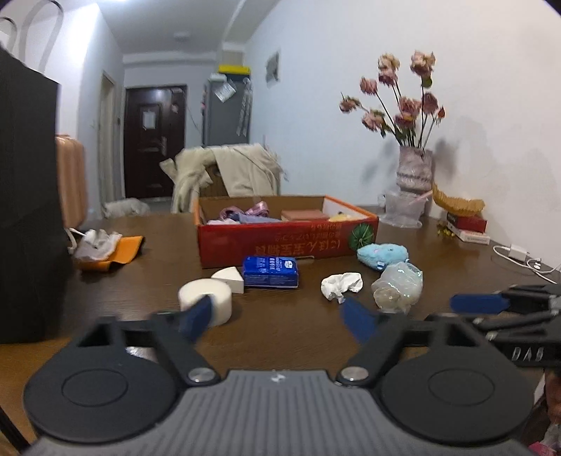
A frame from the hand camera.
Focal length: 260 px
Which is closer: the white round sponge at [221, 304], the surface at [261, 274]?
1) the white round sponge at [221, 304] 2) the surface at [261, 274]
1
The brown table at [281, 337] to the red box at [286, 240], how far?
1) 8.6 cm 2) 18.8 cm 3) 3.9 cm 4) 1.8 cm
2
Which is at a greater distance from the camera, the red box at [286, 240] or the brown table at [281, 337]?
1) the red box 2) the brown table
1
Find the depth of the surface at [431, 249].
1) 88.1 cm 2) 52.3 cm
2
